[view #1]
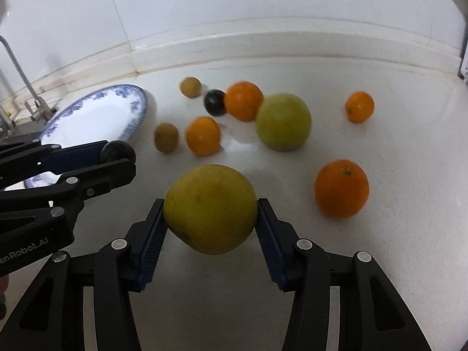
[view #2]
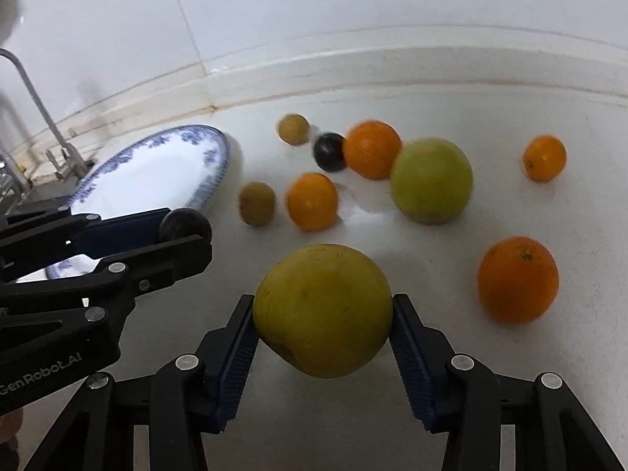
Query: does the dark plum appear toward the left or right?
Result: left
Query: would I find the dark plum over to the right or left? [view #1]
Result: left
